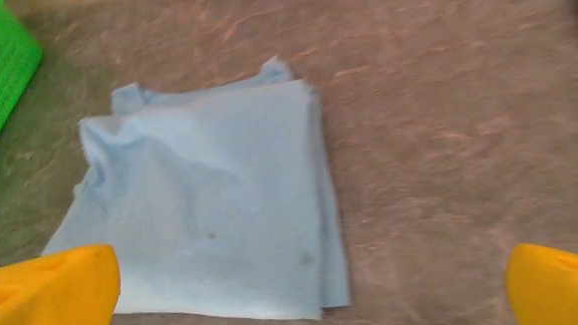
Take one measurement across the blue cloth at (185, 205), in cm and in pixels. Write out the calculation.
Actual size ≈ 22.0 cm
Edge pixels: (61, 226), (331, 182)
Apparent size = √((331 - 61)² + (226 - 182)²) = 274 px
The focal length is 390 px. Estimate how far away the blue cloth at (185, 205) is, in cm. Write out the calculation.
Depth = focal length · actual size / apparent size = 390 · 22.0 / 274 = 31.3 cm
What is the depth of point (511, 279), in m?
0.091
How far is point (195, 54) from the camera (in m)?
0.419
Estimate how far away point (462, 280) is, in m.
0.259
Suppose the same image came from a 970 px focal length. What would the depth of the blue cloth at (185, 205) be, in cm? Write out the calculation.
Depth = focal length · actual size / apparent size = 970 · 22.0 / 274 = 77.9 cm
